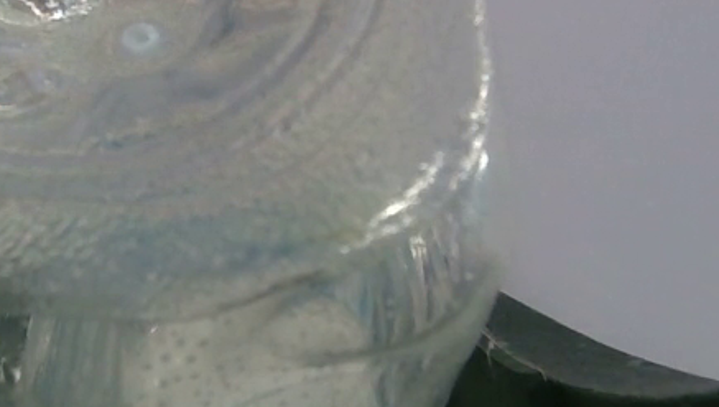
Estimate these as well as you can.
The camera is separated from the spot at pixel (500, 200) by 32.4 in.
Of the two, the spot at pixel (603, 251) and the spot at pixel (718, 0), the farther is the spot at pixel (603, 251).
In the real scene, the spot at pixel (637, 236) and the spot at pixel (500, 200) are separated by 5.5 in, point to point.
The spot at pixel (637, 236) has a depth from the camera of 31.5 in.
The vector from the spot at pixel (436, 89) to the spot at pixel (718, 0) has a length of 10.5 in.
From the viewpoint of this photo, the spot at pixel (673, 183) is 30.2 in away.
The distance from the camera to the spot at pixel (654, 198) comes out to 30.7 in.
